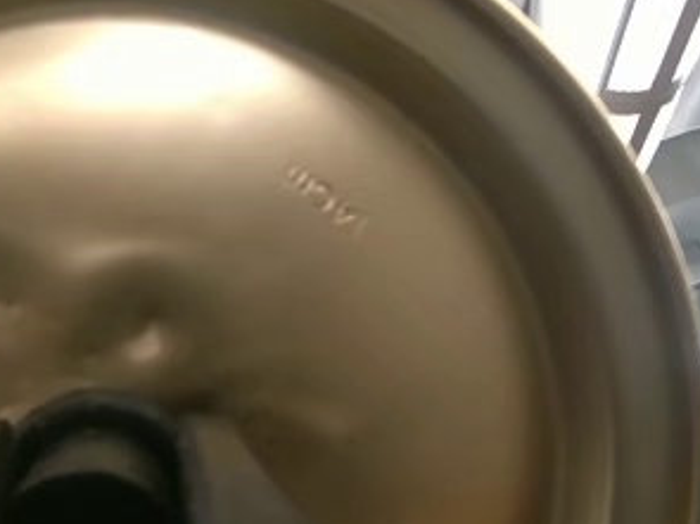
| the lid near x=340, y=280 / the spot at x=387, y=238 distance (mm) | 10 |
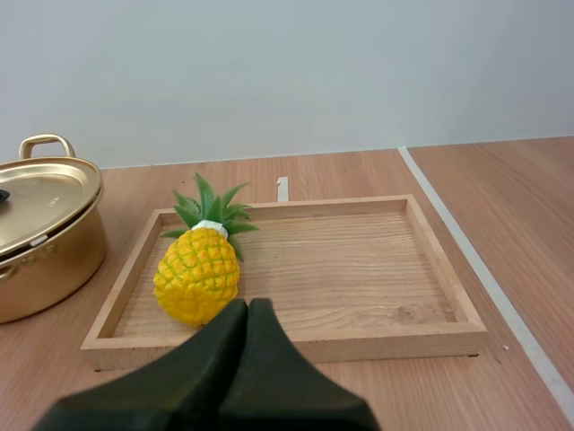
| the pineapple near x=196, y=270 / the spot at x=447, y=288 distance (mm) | 178 |
